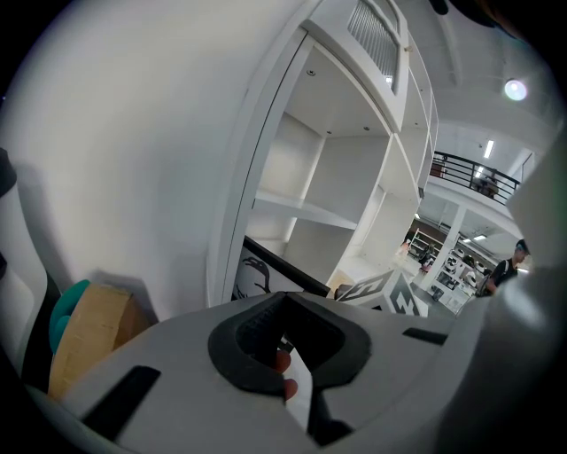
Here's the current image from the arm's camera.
1. distance camera point x=387, y=248
Answer in centimetres.
76.2 cm.
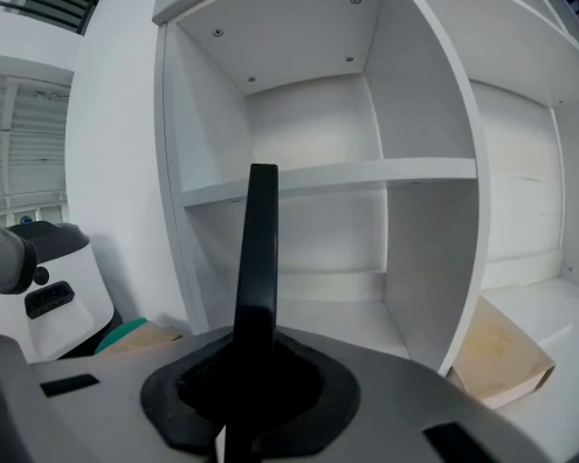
2. distance camera point x=330, y=129
Answer in centimetres.
33.6 cm.
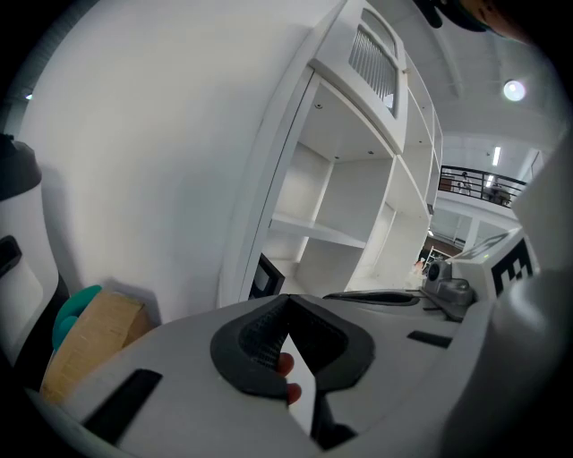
3. distance camera point x=243, y=291
Answer in centimetres.
19.9 cm.
